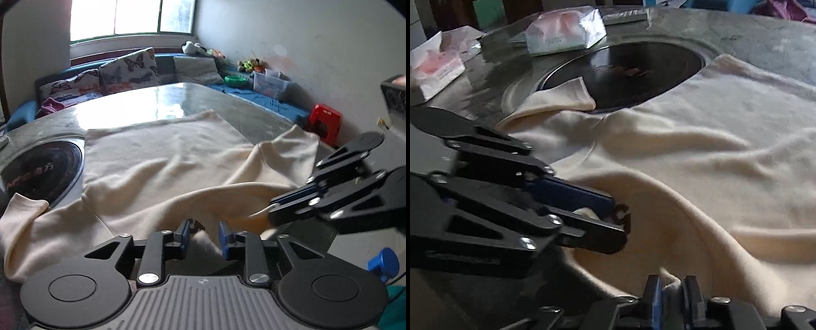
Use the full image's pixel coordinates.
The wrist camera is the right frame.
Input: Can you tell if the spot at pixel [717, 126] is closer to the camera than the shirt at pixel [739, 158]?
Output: no
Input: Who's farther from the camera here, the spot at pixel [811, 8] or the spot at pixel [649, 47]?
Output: the spot at pixel [811, 8]
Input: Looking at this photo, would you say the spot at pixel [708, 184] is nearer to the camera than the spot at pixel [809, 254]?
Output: no
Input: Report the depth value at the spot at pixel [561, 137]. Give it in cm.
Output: about 34.8cm
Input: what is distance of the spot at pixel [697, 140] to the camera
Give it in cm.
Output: about 29.7cm
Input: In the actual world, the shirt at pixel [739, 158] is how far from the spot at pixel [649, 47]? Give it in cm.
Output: about 32.0cm
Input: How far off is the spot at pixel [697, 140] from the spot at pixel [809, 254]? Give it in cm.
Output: about 14.7cm
